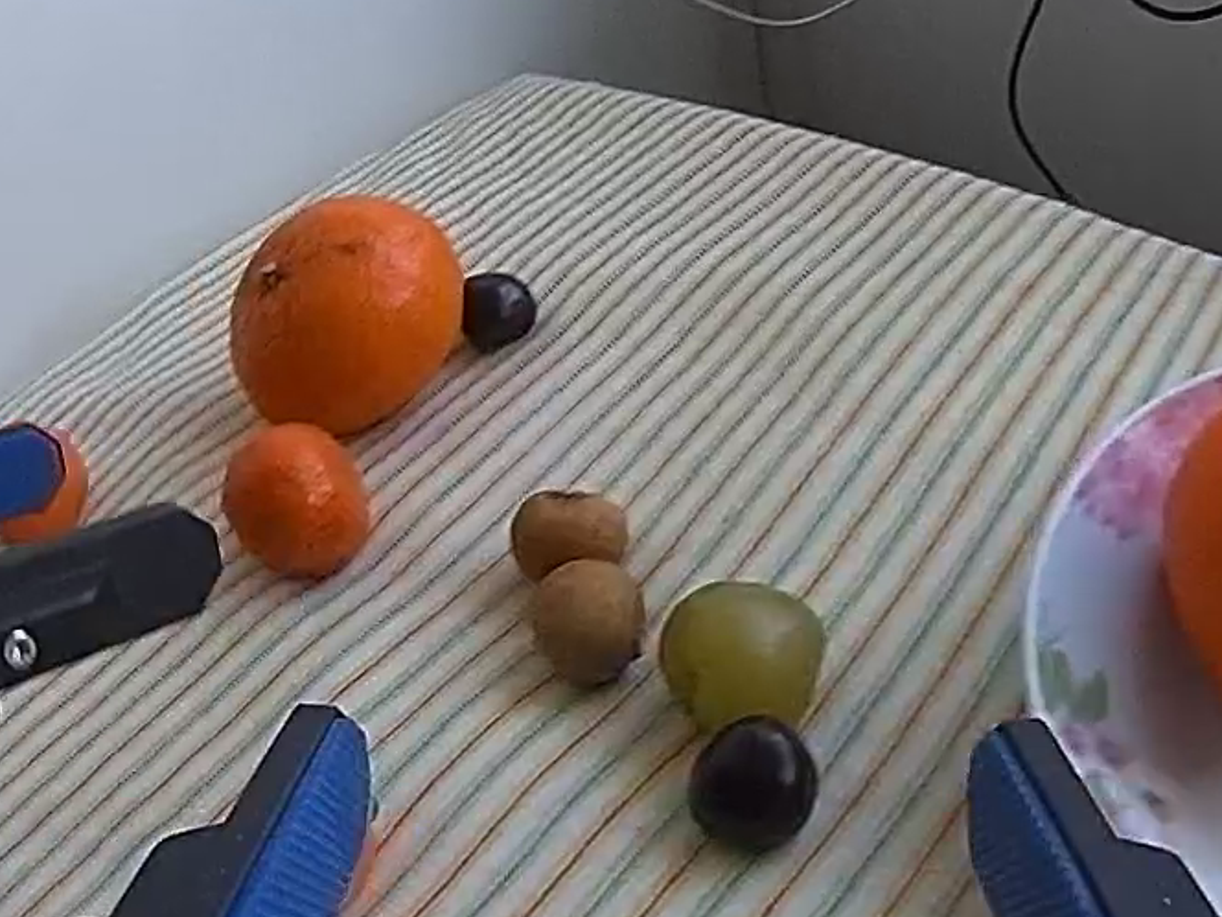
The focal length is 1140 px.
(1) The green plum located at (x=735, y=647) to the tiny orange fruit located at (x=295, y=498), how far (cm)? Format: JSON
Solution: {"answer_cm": 11.7}
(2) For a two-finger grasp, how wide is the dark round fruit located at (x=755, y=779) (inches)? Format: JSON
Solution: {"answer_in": 0.9}
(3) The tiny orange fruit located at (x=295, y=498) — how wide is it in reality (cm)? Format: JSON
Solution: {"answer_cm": 4.0}
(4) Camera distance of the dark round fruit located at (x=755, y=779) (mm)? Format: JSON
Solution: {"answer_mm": 201}
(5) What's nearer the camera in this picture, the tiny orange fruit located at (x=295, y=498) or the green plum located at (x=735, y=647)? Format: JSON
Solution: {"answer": "green plum"}
